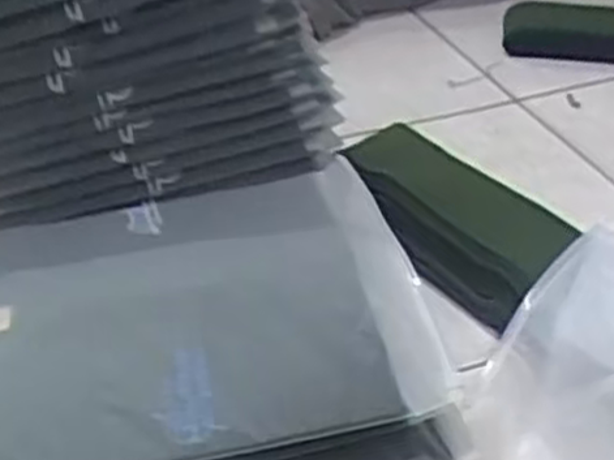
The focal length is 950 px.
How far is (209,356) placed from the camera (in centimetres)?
68.2

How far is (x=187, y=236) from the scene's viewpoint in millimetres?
778

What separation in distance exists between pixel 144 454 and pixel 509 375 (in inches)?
11.55

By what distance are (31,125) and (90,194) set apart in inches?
3.44

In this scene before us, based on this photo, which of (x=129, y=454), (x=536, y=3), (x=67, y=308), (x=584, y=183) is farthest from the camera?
(x=536, y=3)

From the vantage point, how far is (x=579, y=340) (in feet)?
2.464

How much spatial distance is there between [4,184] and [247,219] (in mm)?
245

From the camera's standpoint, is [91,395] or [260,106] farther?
[260,106]

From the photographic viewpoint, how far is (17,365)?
2.230ft

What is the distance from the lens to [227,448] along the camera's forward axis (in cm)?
64.8

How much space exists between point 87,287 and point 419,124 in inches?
21.77

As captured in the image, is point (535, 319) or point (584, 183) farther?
point (584, 183)

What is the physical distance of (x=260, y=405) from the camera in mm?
660

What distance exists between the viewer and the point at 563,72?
1.259 metres

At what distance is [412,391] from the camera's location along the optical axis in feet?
2.215

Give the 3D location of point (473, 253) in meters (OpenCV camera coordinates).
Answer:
(0.155, 0.022, 0.874)

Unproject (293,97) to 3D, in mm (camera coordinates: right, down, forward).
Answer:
(-12, -130, 932)

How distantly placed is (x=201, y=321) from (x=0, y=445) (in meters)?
0.160

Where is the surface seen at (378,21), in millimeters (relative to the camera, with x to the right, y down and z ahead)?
(105, -304, 1388)

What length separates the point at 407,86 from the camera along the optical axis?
4.110ft

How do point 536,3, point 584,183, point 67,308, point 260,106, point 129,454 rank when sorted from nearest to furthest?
point 129,454 < point 67,308 < point 260,106 < point 584,183 < point 536,3

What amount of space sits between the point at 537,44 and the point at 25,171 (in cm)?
73.5

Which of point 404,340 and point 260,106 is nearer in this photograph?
point 404,340
